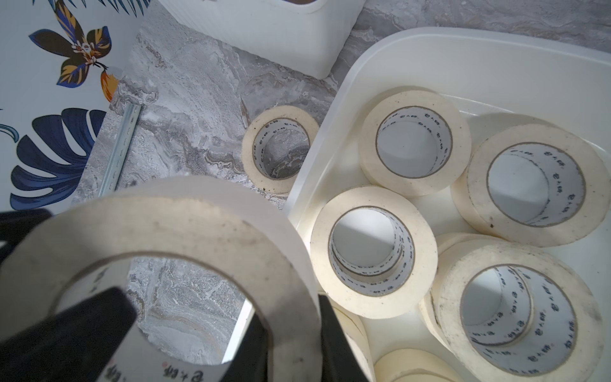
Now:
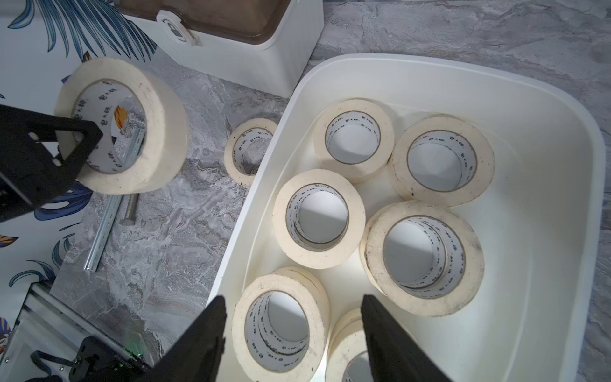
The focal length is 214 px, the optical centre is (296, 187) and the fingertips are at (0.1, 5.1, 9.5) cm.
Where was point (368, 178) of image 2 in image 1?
[426, 195]
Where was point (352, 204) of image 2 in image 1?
[420, 240]
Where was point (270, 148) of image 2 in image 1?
[312, 154]
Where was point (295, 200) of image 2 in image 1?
[338, 221]
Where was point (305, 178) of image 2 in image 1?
[355, 198]
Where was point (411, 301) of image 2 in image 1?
[497, 376]
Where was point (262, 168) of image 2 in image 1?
[300, 182]
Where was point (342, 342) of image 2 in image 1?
out of view
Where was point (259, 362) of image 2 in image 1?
out of view
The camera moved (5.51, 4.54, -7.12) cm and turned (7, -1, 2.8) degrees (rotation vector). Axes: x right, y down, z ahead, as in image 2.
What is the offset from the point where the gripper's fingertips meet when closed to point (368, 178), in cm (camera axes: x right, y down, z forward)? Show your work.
In image 1: (426, 195)
Lens distortion: small
Corrected for the turn = (426, 195) rotated by (-7, 1, -2.8) degrees = (433, 215)
Parallax in x = 433 - 368 = 65 px
Pixels from centre = 433 - 296 = 137 px
Depth = (focal length · move right - pixels from centre · move ahead) / parallax = (214 · 5.51 - 137 · (-7.12)) / 65 = (1179.14 - (-975.44)) / 65 = 2154.58 / 65 = 33.1 cm
Right of the camera ≈ 11.2 cm
Down from the camera ≈ -1.2 cm
From the fingertips = (right, down, depth) - fingertips = (11.2, -1.2, 33.1) - (0.1, 5.1, 9.5) = (11.1, -6.3, 23.6) cm
Would closing now pinch that exact spot? no
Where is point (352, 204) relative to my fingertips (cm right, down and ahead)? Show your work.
In image 1: (420, 240)
Lens distortion: small
Corrected for the turn = (420, 240) rotated by (-7, 1, -2.8) degrees = (433, 263)
Parallax in x = 433 - 352 = 81 px
Pixels from centre = 433 - 296 = 137 px
Depth = (focal length · move right - pixels from centre · move ahead) / parallax = (214 · 5.51 - 137 · (-7.12)) / 81 = (1179.14 - (-975.44)) / 81 = 2154.58 / 81 = 26.6 cm
Right of the camera = (x - centre x) · depth / focal length = (352 - 296) · 26.6 / 214 = 7.0 cm
Down from the camera = (y - centre y) · depth / focal length = (204 - 187) · 26.6 / 214 = 2.1 cm
From the fingertips = (right, down, depth) - fingertips = (7.0, 2.1, 26.6) - (0.1, 5.1, 9.5) = (6.9, -3.0, 17.1) cm
Would closing now pinch that exact spot? no
